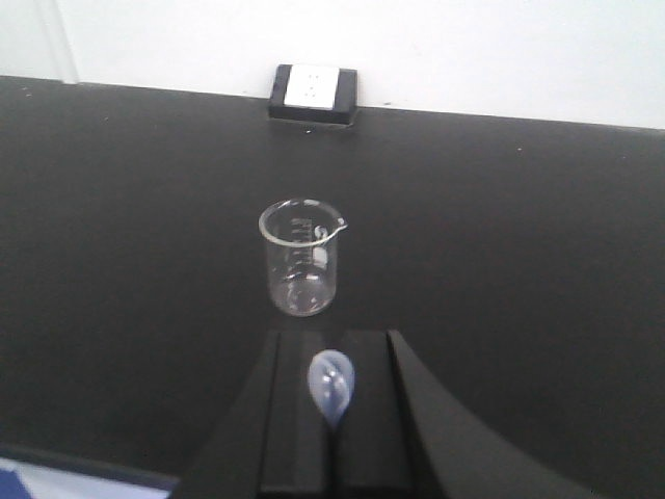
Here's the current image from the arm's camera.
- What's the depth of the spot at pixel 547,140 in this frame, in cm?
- Approximately 82.7 cm.
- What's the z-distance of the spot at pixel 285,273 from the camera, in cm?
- Approximately 46.7 cm.
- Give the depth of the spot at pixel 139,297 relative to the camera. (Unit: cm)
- Approximately 51.3 cm.
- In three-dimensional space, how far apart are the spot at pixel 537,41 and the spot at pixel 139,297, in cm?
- Approximately 71.1 cm.
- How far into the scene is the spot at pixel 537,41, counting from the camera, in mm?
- Approximately 825 mm.
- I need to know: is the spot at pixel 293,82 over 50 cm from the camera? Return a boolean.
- True
